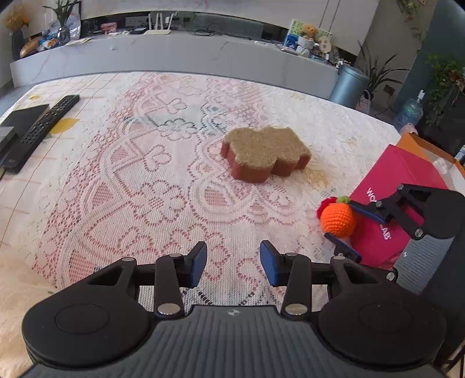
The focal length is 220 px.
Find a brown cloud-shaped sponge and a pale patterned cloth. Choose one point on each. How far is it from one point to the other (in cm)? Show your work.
Brown cloud-shaped sponge: at (255, 155), depth ≈ 26.3 cm
Pale patterned cloth: at (149, 188), depth ≈ 23.8 cm
Gap across the image ≈ 13.1 cm
Depth gap = 26.3 − 23.8 = 2.5 cm
Distance = √(gap across the image² + depth gap²) = √(13.1² + 2.5²) = 13.3 cm
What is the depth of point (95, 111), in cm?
31.9
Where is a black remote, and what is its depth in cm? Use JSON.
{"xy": [55, 112], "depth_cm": 28.9}
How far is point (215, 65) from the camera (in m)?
1.445
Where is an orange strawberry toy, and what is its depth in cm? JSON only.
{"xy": [336, 217], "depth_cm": 22.3}
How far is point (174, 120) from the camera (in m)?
0.334
